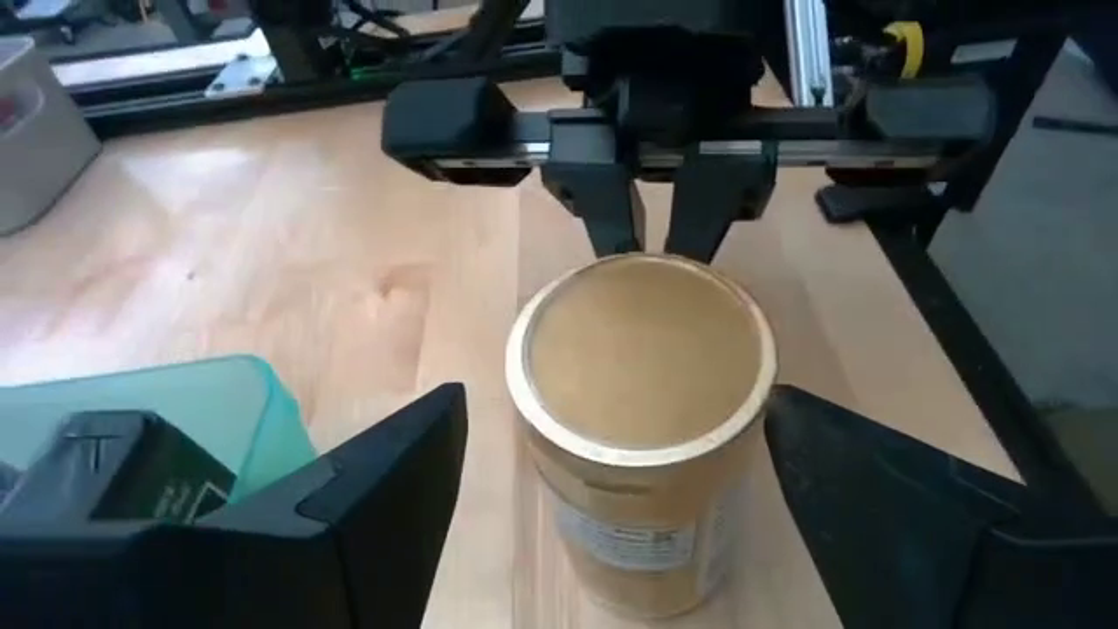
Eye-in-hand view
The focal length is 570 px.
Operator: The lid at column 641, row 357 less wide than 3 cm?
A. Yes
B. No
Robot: B
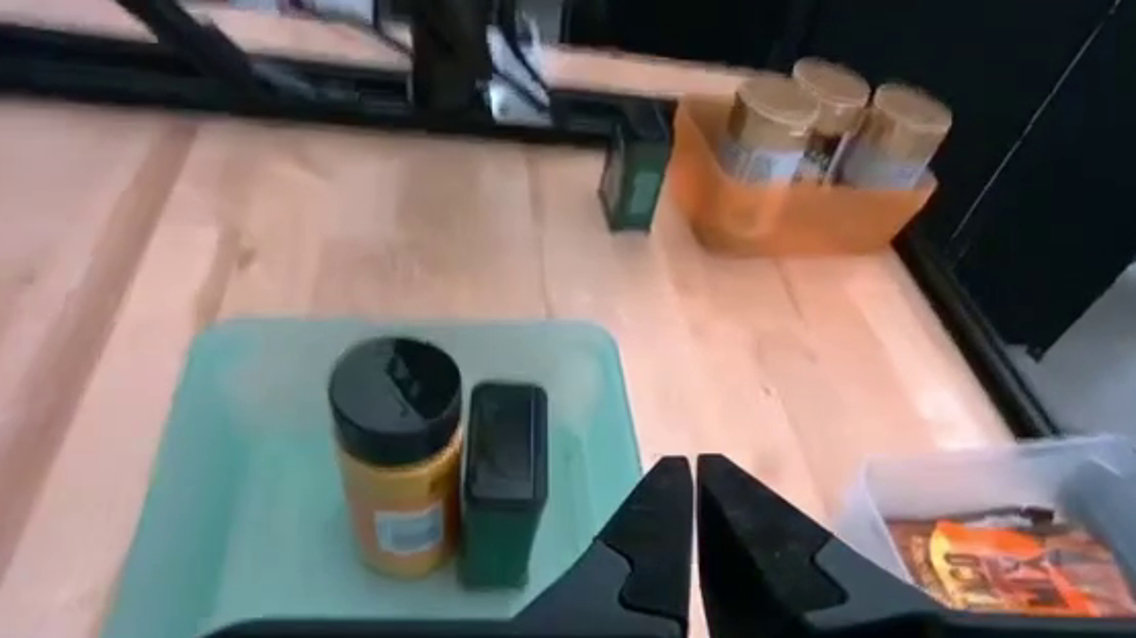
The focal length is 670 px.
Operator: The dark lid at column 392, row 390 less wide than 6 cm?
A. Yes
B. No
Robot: A
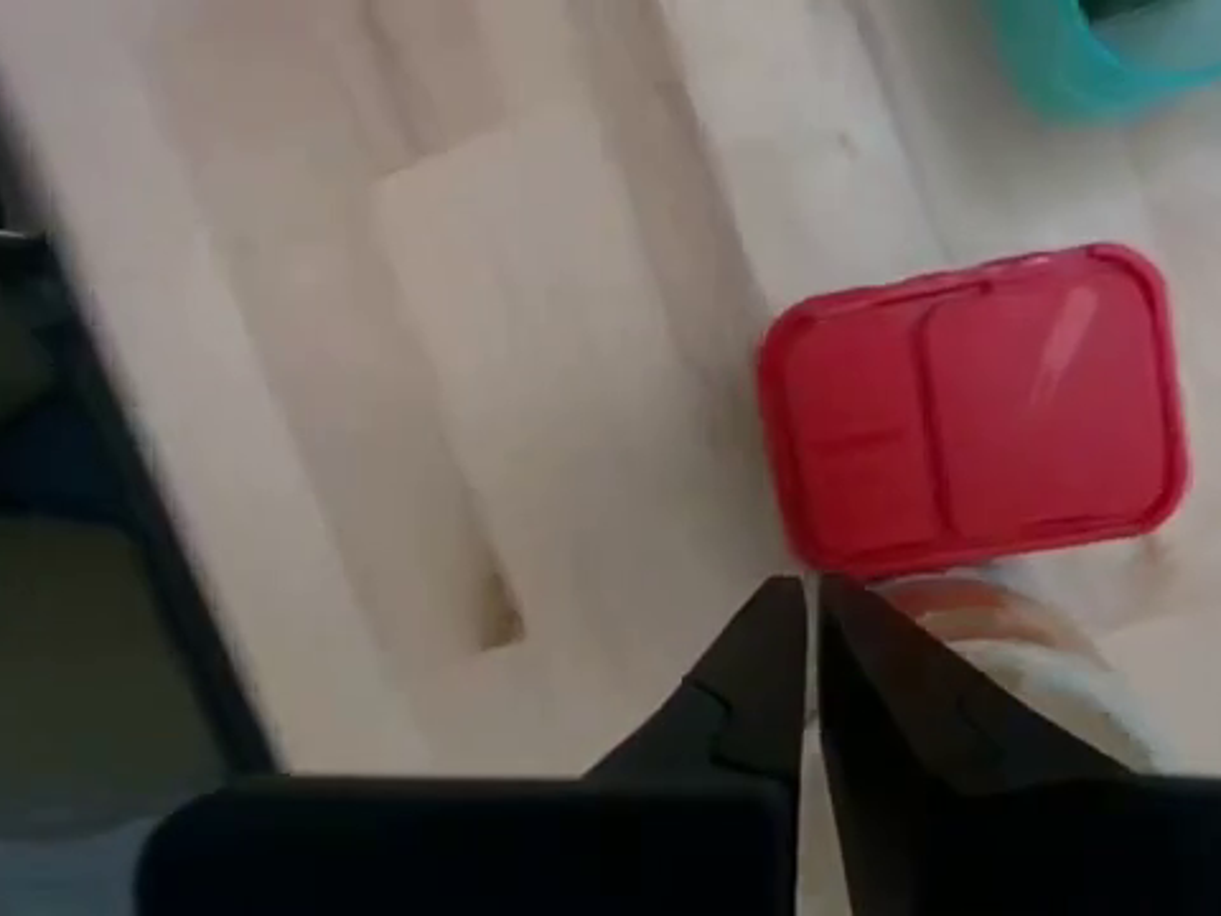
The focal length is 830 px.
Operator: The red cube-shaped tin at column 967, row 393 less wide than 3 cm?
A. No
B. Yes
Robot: A
